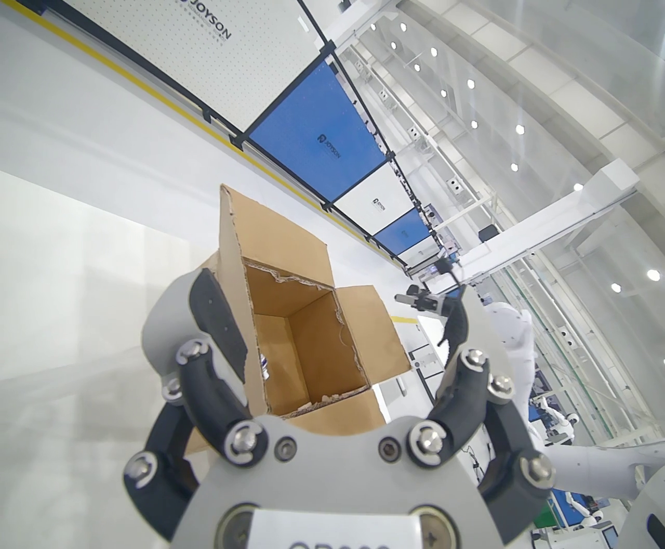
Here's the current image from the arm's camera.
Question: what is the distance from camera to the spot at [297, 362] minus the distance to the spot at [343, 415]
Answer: About 0.21 m further away.

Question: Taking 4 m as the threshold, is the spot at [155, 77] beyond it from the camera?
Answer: Nope

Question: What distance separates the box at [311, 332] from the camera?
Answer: The camera is 0.57 m from the box at [311, 332].

